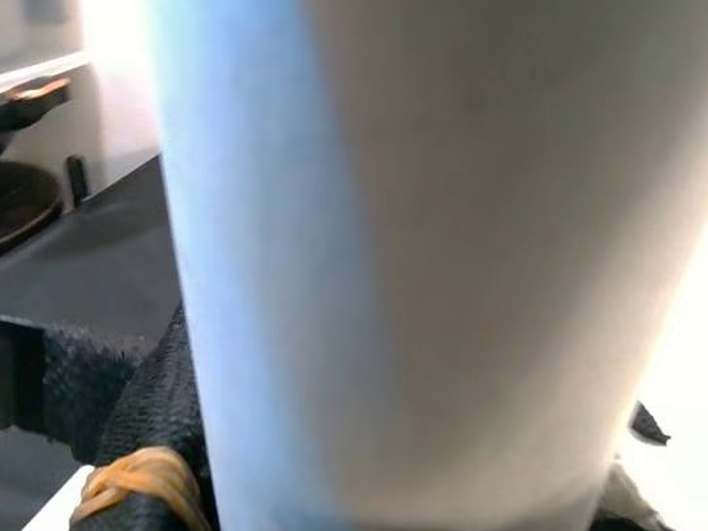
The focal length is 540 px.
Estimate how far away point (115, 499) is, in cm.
7.0
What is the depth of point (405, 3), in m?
0.037
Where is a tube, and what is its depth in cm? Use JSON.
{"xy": [410, 232], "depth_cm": 4.4}
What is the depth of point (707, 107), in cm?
4.2
